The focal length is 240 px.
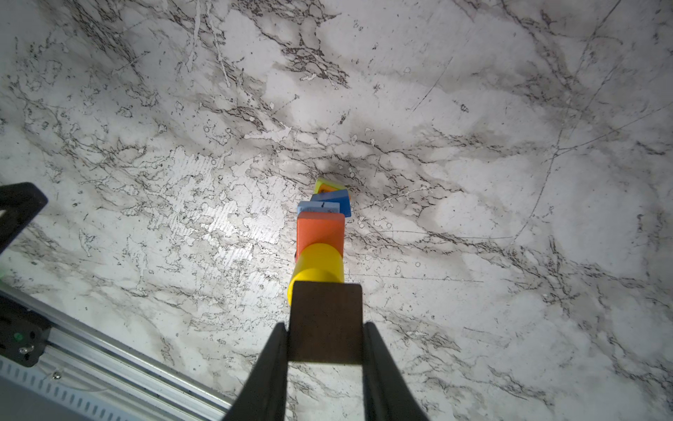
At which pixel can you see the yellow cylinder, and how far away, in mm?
(315,260), 127 mm

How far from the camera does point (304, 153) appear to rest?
9.40 inches

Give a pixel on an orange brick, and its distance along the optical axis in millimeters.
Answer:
(320,230), 146 millimeters

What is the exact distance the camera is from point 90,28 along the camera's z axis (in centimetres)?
22.3

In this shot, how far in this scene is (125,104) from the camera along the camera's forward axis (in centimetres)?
23.6

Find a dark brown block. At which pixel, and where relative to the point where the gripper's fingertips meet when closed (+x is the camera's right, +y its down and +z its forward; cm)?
(326,309), offset (0.1, -1.0, 0.1)

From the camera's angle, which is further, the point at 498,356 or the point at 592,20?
the point at 498,356

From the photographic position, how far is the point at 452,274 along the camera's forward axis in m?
0.259

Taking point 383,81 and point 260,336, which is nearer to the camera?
point 383,81

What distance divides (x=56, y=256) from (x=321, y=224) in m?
0.344

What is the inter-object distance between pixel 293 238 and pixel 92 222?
0.750 ft

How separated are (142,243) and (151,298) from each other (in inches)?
2.59

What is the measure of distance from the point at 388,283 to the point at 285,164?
0.167 meters

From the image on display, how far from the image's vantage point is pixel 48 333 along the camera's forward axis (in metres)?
0.301

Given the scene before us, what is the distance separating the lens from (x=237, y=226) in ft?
0.847

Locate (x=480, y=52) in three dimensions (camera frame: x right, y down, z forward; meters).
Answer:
(0.139, -0.128, 0.213)

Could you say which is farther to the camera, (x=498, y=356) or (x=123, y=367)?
(x=123, y=367)

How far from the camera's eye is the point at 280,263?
0.266 metres

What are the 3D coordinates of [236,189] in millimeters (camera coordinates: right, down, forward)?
(-95, -13, 250)

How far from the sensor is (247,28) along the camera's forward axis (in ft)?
0.712
